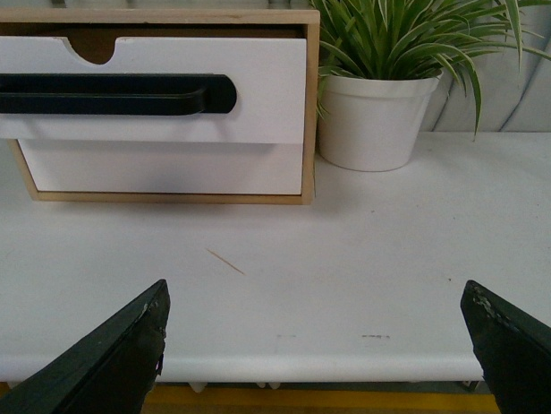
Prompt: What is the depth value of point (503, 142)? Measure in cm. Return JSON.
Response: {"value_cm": 60.3}

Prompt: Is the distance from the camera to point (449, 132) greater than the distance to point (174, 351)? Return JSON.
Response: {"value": true}

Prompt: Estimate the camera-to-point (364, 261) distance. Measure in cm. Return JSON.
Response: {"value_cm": 34.8}

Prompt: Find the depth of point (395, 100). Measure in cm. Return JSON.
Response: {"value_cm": 43.9}

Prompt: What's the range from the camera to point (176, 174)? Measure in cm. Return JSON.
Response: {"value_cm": 42.1}

